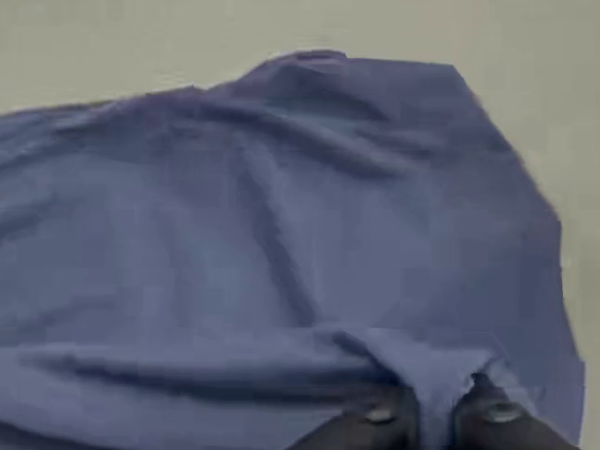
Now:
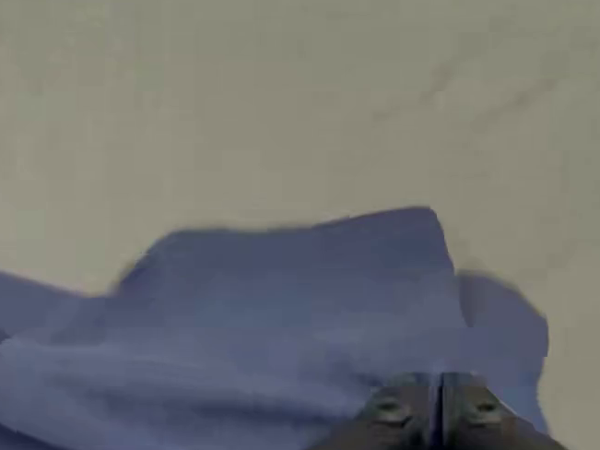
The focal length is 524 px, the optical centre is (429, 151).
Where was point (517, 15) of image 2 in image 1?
[549, 131]
